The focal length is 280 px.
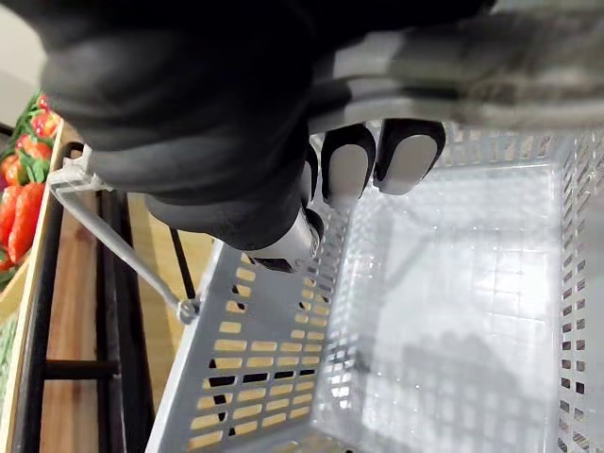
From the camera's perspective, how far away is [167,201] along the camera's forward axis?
6.6 cm

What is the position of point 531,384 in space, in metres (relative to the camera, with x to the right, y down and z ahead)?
(0.191, 0.118, 0.225)

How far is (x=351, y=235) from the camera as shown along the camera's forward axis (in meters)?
0.352

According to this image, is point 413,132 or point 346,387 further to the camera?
point 346,387

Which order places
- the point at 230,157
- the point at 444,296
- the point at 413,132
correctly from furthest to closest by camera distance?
the point at 444,296, the point at 413,132, the point at 230,157

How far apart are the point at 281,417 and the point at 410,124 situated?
0.285 m

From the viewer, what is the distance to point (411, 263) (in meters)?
0.307

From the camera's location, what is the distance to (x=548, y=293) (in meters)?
0.239

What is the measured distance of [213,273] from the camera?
193mm

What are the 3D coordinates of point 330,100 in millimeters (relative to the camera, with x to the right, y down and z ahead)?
(8, -30, 63)

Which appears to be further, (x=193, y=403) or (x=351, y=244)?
(x=351, y=244)

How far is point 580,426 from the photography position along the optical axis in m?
0.176

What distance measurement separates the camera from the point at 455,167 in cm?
30.8

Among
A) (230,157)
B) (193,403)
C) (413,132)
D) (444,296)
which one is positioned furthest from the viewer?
(444,296)

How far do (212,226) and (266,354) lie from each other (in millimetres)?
201

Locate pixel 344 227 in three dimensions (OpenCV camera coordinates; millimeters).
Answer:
(64, -12, 355)

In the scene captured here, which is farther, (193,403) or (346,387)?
(346,387)

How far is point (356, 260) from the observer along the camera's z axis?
1.113 feet

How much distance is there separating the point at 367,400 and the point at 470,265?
0.168m

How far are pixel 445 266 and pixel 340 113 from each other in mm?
272

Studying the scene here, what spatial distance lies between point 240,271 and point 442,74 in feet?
0.663

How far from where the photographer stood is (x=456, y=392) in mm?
252

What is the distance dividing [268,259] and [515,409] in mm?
260
